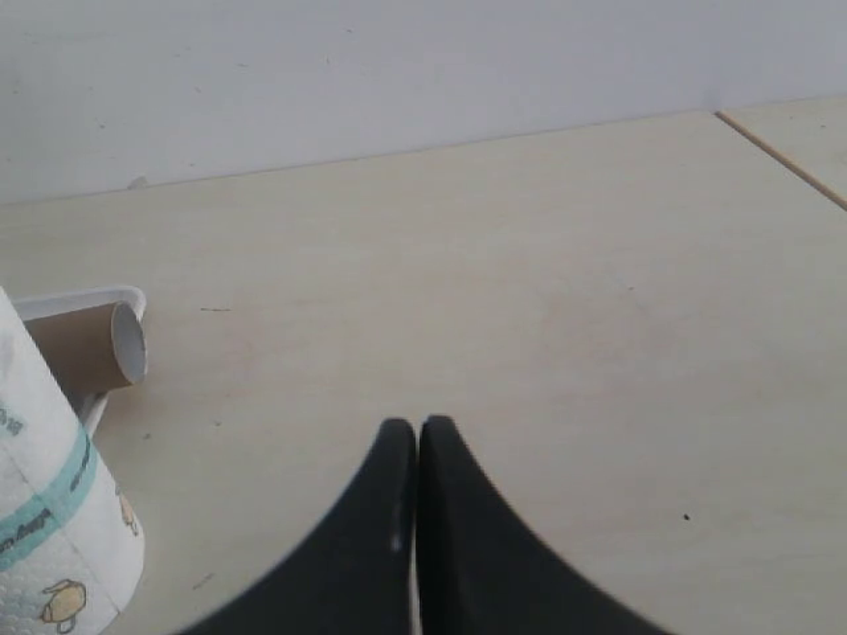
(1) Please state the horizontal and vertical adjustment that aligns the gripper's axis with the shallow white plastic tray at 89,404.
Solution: Left 196 mm / down 130 mm
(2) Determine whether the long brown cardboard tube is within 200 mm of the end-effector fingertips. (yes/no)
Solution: No
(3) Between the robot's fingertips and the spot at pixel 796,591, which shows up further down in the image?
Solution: The spot at pixel 796,591
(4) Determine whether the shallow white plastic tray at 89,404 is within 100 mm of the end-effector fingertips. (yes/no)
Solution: No
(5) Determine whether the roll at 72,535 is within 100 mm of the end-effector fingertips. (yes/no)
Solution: No
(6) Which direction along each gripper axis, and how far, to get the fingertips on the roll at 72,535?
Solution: Left 138 mm / down 111 mm / forward 112 mm
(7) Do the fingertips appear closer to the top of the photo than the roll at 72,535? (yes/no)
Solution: Yes
